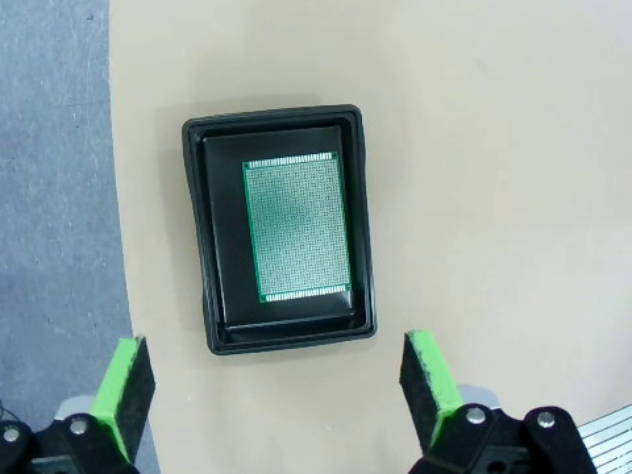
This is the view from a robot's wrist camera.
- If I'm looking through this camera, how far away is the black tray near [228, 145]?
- 38.4 centimetres
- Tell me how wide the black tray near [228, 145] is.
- 13.4 centimetres
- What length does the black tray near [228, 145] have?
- 18.9 centimetres
